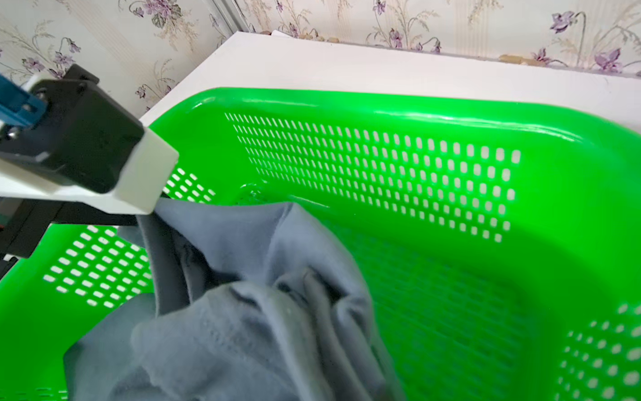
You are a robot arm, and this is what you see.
### How far is pixel (307, 62) from me, looking through this camera, in inches? Number only.
17.8

### From this vantage point, how far off is pixel (466, 138), in inches? Number only.
6.1

### Which object, pixel (22, 207) or pixel (324, 211), has more distance to the camera?
pixel (324, 211)

### I'd like to know the distance between pixel (354, 97) and pixel (374, 23). Answer in inches. Number only.
10.9

### Give me the range from the camera to pixel (96, 140). Answer in inches. Number only.
4.1

### Give me the range from the camera to pixel (374, 23). Answer in inches. Number only.
16.2

### If I'm looking through this camera, how far away is pixel (354, 97), in inches? Number only.
7.8

### Distance from pixel (324, 211) to pixel (22, 207), in inches? Number only.
7.6

